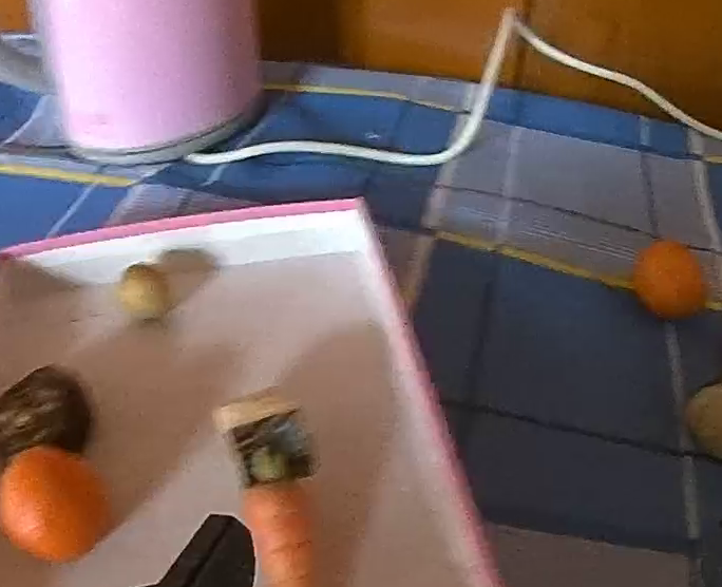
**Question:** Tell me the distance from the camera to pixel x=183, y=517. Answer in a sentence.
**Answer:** Its depth is about 0.216m.

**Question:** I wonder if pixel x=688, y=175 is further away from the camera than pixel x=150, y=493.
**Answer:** Yes

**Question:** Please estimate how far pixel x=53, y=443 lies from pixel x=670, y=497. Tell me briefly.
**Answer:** Straight line: 0.240m.

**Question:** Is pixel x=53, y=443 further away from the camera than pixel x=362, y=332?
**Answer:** No

